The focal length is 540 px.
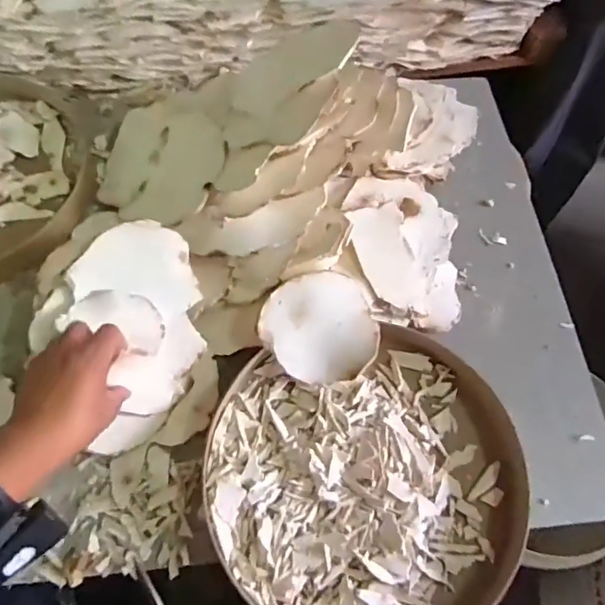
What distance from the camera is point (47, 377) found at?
41.0cm

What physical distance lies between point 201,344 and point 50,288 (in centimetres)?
16.2

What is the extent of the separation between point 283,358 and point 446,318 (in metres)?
0.198

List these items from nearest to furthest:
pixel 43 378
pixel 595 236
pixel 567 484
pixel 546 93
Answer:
pixel 43 378, pixel 567 484, pixel 546 93, pixel 595 236

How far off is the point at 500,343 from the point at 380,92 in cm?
30.7

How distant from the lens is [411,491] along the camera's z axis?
0.513 metres

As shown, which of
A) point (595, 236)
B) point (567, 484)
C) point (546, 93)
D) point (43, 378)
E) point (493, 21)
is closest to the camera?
point (43, 378)

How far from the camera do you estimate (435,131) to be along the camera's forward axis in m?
0.667

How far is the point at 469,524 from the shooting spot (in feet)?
1.700

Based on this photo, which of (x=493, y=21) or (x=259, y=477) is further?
(x=493, y=21)

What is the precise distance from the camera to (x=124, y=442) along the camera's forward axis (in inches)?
21.18

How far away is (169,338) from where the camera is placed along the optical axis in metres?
0.532

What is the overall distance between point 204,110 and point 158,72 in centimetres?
12.7

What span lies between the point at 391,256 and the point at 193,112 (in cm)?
30.0

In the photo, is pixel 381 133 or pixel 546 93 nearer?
pixel 381 133

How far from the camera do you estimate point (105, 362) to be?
437 millimetres

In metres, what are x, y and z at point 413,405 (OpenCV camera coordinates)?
(0.114, 0.108, 0.562)

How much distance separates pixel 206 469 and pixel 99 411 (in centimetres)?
13.2

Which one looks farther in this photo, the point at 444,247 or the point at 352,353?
the point at 444,247

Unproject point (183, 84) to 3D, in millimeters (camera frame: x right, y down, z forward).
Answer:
(-167, -300, 755)

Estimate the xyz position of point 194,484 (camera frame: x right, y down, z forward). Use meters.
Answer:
(-0.107, 0.179, 0.518)

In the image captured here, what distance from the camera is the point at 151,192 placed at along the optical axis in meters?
0.626

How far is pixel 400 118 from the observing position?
0.592 m
